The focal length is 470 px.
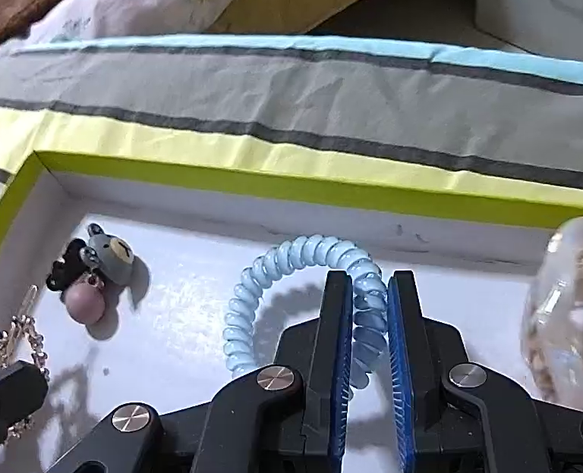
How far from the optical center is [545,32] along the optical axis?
2.547 ft

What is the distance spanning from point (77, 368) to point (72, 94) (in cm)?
16.8

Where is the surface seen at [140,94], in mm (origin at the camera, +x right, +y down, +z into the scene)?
(-83, -73, 234)

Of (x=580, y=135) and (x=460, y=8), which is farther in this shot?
(x=460, y=8)

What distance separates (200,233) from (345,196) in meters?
0.063

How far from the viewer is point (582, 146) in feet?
0.529

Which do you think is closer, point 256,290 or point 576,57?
point 256,290

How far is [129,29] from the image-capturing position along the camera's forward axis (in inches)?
17.36

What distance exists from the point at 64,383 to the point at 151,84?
0.519 feet

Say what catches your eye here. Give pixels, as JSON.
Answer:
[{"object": "light-blue coil hair tie", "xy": [285, 290]}]

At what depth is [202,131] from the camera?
0.210m

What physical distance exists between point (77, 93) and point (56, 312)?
0.140 m

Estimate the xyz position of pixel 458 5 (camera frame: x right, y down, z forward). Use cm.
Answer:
(37.6, -53.0, 93.2)

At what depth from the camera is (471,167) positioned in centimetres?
17.1

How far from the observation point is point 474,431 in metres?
0.069

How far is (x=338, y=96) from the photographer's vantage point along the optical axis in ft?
0.663

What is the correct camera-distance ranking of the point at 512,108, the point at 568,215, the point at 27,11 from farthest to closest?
1. the point at 27,11
2. the point at 512,108
3. the point at 568,215

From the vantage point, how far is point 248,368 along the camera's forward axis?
130 mm
